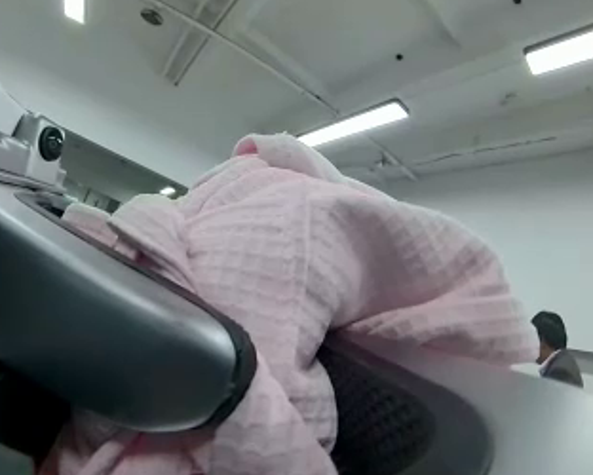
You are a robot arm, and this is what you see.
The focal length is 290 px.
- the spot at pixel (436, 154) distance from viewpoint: 3.0 m.
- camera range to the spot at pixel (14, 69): 1.8 m.
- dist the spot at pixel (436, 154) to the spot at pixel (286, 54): 1.8 m.
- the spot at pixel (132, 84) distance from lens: 2.8 m.
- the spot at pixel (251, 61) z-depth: 2.7 m.
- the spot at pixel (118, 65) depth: 2.6 m.
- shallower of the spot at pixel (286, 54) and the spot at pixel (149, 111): The spot at pixel (286, 54).
